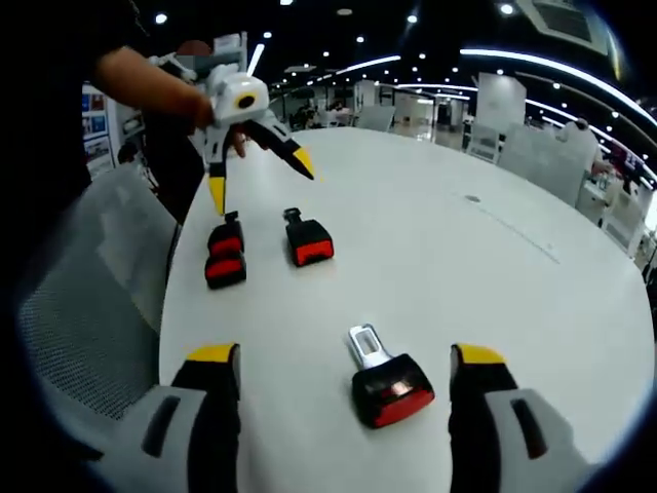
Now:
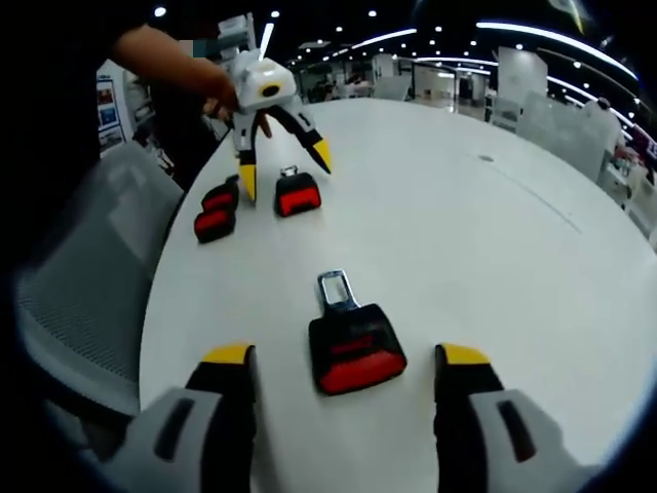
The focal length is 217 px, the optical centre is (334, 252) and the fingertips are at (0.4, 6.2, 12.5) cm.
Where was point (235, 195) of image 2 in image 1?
[240, 238]
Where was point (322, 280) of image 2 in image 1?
[353, 334]
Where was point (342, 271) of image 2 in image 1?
[370, 325]
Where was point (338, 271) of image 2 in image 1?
[367, 325]
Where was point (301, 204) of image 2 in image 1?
[315, 255]
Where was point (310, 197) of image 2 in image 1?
[324, 249]
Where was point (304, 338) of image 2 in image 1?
[346, 388]
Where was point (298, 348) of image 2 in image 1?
[339, 394]
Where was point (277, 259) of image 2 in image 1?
[300, 311]
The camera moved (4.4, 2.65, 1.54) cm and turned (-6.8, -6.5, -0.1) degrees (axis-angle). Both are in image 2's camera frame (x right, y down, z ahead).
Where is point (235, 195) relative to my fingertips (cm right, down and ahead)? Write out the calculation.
In image 1: (240, 238)
Lens distortion: too large to triangulate
Depth by eye ≈ 27.8 cm
Right of the camera ≈ -14.1 cm
Down from the camera ≈ -8.0 cm
Offset = (right, down, depth) − fingertips = (-14.1, -8.0, 27.8) − (0.4, 6.2, 12.5) = (-14.5, -14.2, 15.3) cm
Between the fingers? no
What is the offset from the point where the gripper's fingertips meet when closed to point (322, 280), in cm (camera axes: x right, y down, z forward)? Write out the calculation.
In image 1: (353, 334)
Lens distortion: small
Without the rotation = (353, 334) rotated by (6.8, 6.5, 0.1) degrees = (377, 307)
Disparity in x = 377 − 322 = 55 px
Pixels from centre = 377 − 334 = 43 px
Depth = (focal length × move right − pixels from centre × move ahead) / disparity = (217 × 4.4 − 43 × 1.54) / 55 = (954.8 − 66.22) / 55 = 888.58 / 55 = 16.2 cm
Right of the camera = (x − centre x) × depth / focal length = (322 − 334) × 16.2 / 217 = -0.9 cm
Down from the camera = (y − centre y) × depth / focal length = (280 − 252) × 16.2 / 217 = 2.1 cm
Offset = (right, down, depth) − fingertips = (-0.9, 2.1, 16.2) − (0.4, 6.2, 12.5) = (-1.3, -4.1, 3.7) cm
Between the fingers? no
